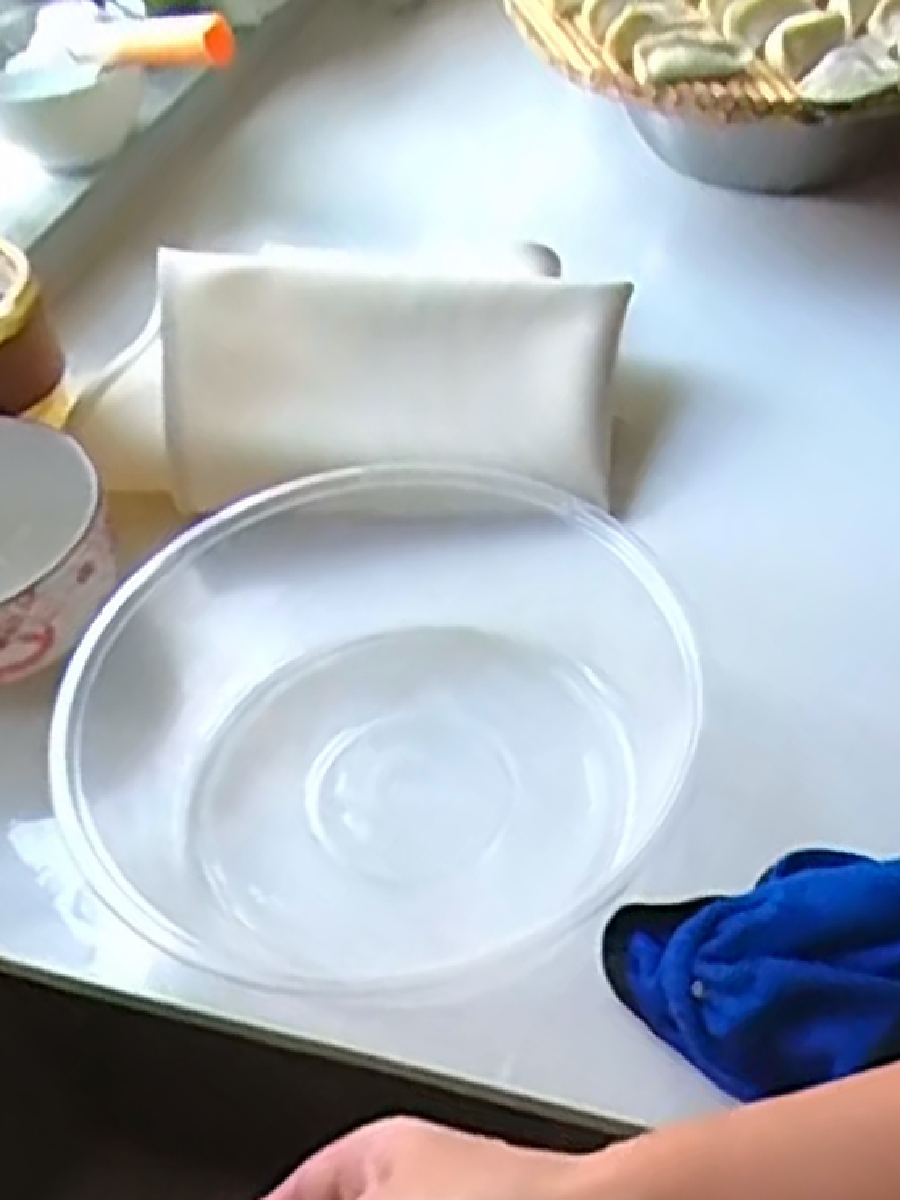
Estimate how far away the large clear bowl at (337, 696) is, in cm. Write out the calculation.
Edges: (48, 734), (699, 734)
Real size ≈ 26.5 cm
Size in the image = 699 - 48 = 651 px
Focal length ≈ 1240 px
Distance = focal length · real size / size in the image = 1240 · 26.5 / 651 = 50.5 cm
